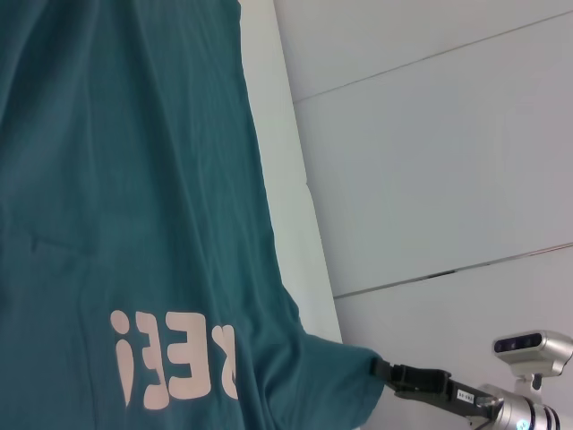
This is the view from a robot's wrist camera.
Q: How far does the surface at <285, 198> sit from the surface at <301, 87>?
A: Somewhere around 36.5 cm.
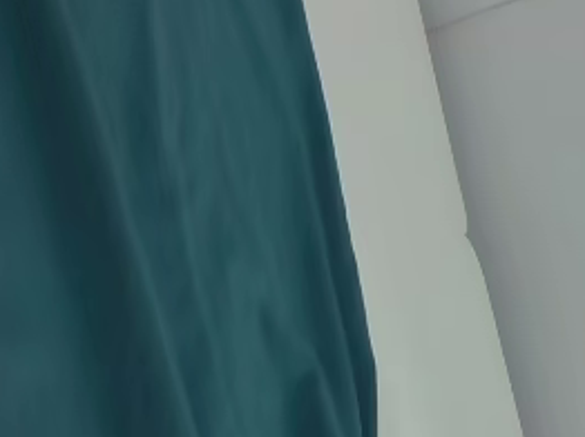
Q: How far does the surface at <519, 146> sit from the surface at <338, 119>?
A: Somewhere around 31.8 cm.
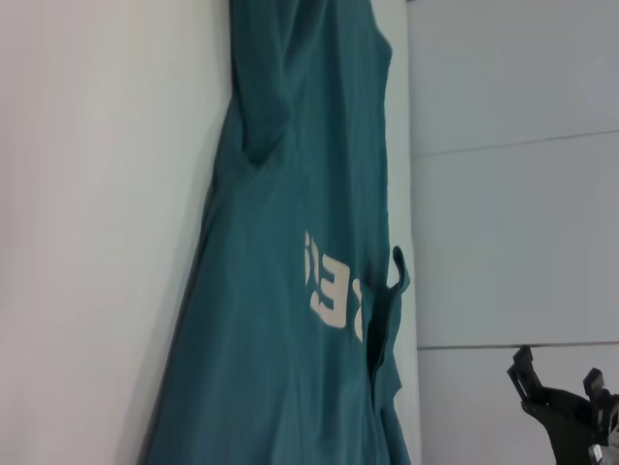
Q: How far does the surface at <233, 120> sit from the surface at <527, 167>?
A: Somewhere around 90.1 cm.
